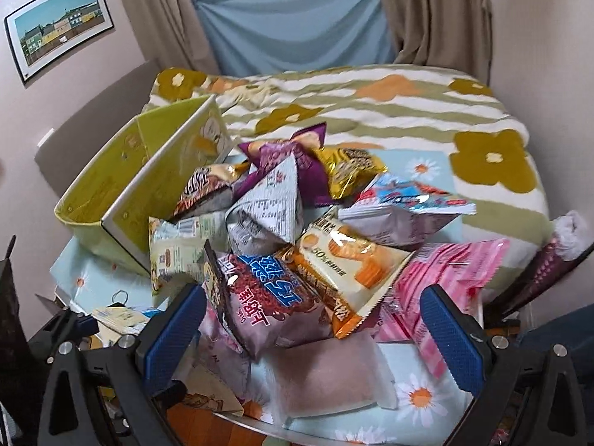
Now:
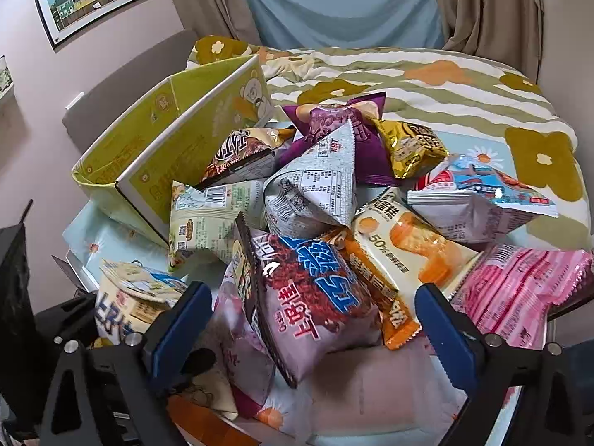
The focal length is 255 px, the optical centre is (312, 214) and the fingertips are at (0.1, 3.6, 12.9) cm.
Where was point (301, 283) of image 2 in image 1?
[254, 287]
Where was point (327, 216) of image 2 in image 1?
[276, 237]
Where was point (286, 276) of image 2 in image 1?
[244, 284]
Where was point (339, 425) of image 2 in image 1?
[306, 406]
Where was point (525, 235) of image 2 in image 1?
[461, 231]
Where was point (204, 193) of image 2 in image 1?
[176, 226]
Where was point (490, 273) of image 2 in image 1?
[414, 267]
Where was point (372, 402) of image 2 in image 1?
[331, 385]
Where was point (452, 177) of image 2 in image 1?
[376, 193]
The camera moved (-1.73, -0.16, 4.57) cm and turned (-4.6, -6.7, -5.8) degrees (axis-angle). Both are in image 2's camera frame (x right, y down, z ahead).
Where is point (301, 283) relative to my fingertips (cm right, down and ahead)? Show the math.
In image 1: (254, 287)
Lens distortion: too large to triangulate
Estimated depth ≈ 12.1 cm
Right of the camera = (x - centre x) · depth / focal length = (301 - 312) · 12.1 / 255 = -0.5 cm
Down from the camera = (y - centre y) · depth / focal length = (283 - 214) · 12.1 / 255 = 3.3 cm
Offset = (right, down, depth) - fingertips = (-0.5, 3.3, 12.1) - (0.1, 3.6, 12.9) = (-0.6, -0.3, -0.8) cm
Between the fingers? yes
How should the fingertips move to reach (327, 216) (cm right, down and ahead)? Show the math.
In image 1: (276, 237)
Lens distortion: small
With the camera's turn undone = (276, 237) rotated by (4.6, 6.7, 5.8) degrees = (305, 214)
Disparity in x = 305 - 327 = -22 px
Pixels from centre = 305 - 312 = -7 px
Depth = (focal length · move right - pixels from centre · move ahead) / disparity = (255 · (-1.73) - (-7) · 4.57) / (-22) = (-441.15 - (-31.99)) / (-22) = -409.16 / (-22) = 18.6 cm
Right of the camera = (x - centre x) · depth / focal length = (327 - 312) · 18.6 / 255 = 1.1 cm
Down from the camera = (y - centre y) · depth / focal length = (216 - 214) · 18.6 / 255 = 0.1 cm
Offset = (right, down, depth) - fingertips = (1.1, 0.1, 18.6) - (0.1, 3.6, 12.9) = (1.0, -3.5, 5.7) cm
Between the fingers? no
